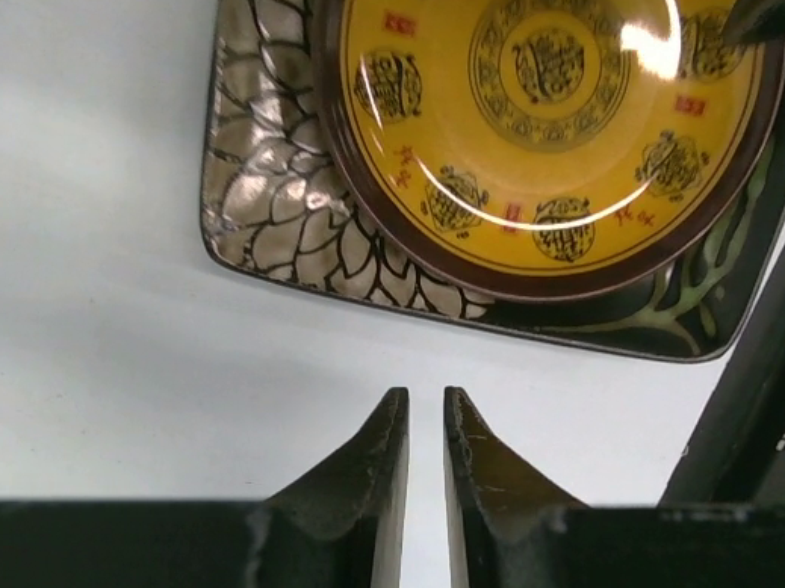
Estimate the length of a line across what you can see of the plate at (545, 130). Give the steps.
Actual span ≈ 14.7 cm
Opposite edges: (327, 133), (767, 133)
Span in the image = 767 - 327 = 440 px
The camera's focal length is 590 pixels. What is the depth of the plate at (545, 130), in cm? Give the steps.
Distance from the camera = focal length * actual span / span in the image = 590 * 14.7 / 440 = 19.7 cm
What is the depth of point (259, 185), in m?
0.192
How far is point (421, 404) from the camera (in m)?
0.240
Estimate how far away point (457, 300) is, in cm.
20.5
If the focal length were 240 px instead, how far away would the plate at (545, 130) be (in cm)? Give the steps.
Distance from the camera = focal length * actual span / span in the image = 240 * 14.7 / 440 = 8.0 cm
